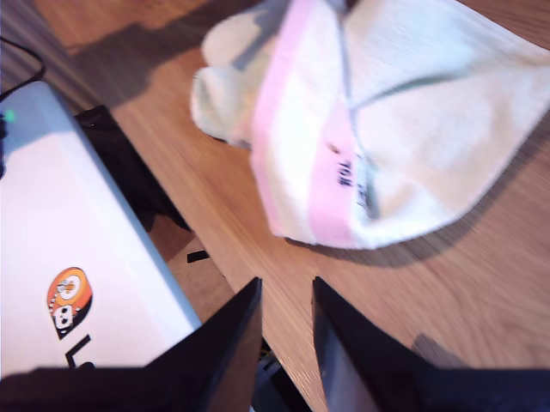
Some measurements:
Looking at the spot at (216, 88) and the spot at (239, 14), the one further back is the spot at (239, 14).
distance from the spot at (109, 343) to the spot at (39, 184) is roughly eighteen centimetres
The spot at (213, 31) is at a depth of thirty-two centimetres.
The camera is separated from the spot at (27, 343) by twenty-seven centimetres.
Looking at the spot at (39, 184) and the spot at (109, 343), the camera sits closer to the spot at (109, 343).
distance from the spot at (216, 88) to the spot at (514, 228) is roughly twenty-one centimetres
